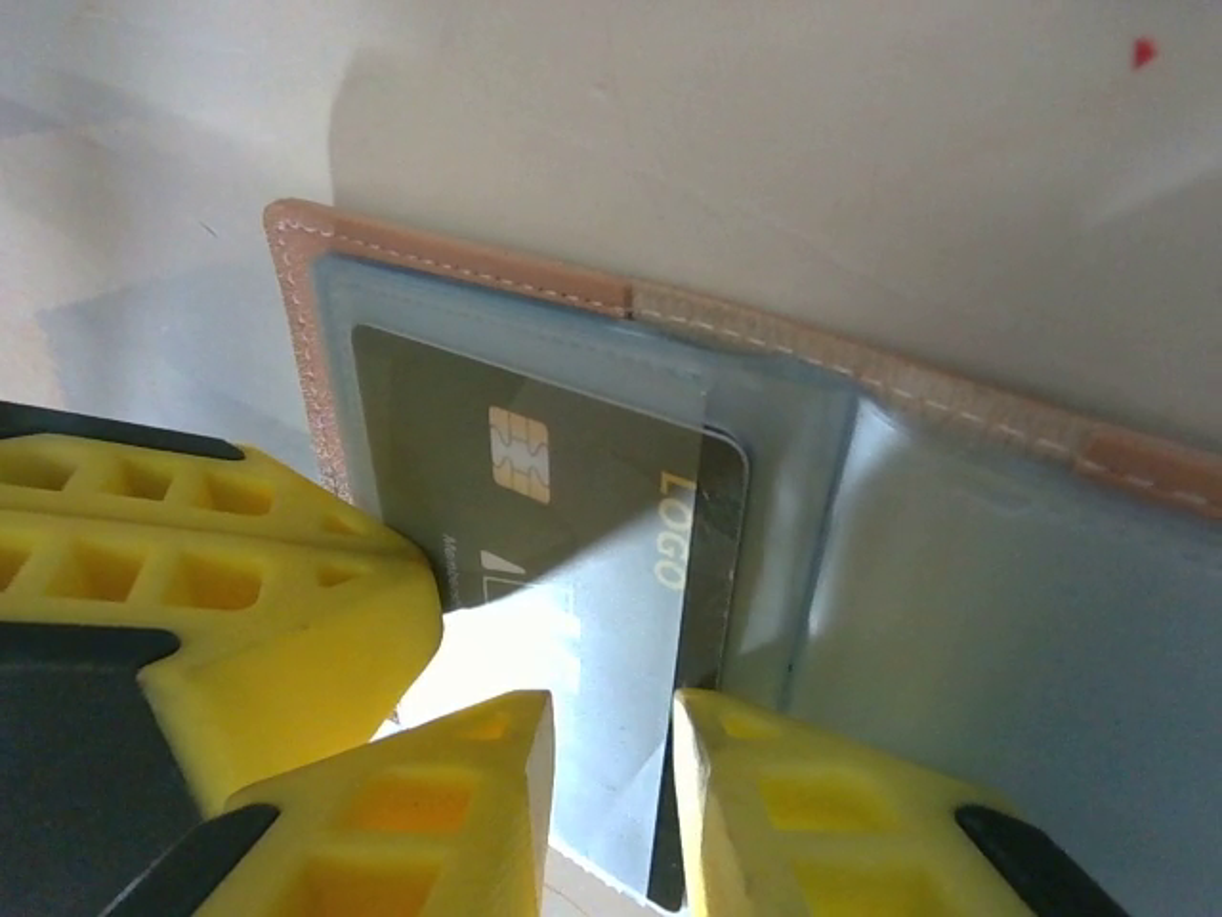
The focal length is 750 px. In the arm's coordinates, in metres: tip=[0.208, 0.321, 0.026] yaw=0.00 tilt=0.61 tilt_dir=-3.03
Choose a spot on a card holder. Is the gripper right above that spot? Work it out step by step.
Card holder: pixel (978, 581)
Going straight down, the gripper lands at: (648, 691)
Offset right in the picture ≈ 0.033 m
Offset up in the picture ≈ 0.032 m
Picture right, in the arm's axes = (cos(yaw), sin(yaw)) = (cos(0.00), sin(0.00)) = (1.000, 0.000)
Picture up, in the arm's axes = (-sin(yaw), cos(yaw)) = (0.000, 1.000)
Move = offset right × picture right + offset up × picture up = 0.033 × (1.000, 0.000) + 0.032 × (0.000, 1.000) = (0.033, 0.032) m
Target = tip + move = (0.208, 0.321) + (0.033, 0.032) = (0.241, 0.353) m
Distance to move = √(0.033² + 0.032²) = 0.046 m
Lined up (within 0.02 m)? 0.046 ≥ 0.02, so no
